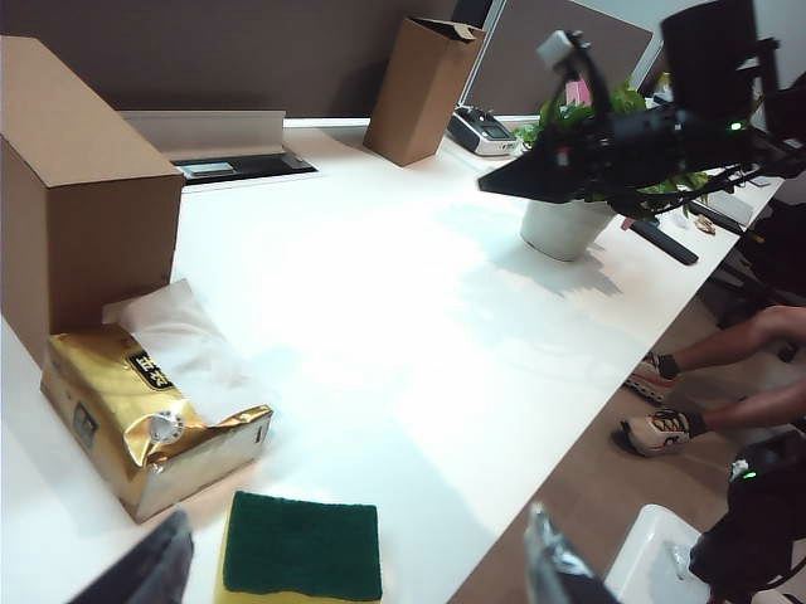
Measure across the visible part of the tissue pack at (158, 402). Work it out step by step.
Actual span ≈ 13.8 cm
Opposite edges: (105, 326), (213, 480)
Span in the image = √((213 - 105)² + (480 - 326)²) = 188 px
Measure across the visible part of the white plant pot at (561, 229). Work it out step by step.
Actual span ≈ 13.4 cm
Opposite edges: (520, 230), (601, 230)
Span in the image = 601 - 520 = 81 px
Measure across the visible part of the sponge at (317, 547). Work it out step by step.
Actual span ≈ 10.2 cm
Opposite edges: (223, 547), (378, 547)
Span in the image = 378 - 223 = 155 px
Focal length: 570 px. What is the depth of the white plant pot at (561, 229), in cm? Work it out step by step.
Distance from the camera = focal length · actual span / span in the image = 570 · 13.4 / 81 = 94.3 cm
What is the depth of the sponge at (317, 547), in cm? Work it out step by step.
Distance from the camera = focal length · actual span / span in the image = 570 · 10.2 / 155 = 37.5 cm
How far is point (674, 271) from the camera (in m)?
1.179
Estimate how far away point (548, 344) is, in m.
0.760
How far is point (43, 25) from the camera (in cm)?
62.2
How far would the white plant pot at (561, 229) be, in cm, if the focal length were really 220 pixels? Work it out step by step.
Distance from the camera = focal length · actual span / span in the image = 220 · 13.4 / 81 = 36.4 cm
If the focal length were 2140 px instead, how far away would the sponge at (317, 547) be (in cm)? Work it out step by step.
Distance from the camera = focal length · actual span / span in the image = 2140 · 10.2 / 155 = 140.8 cm
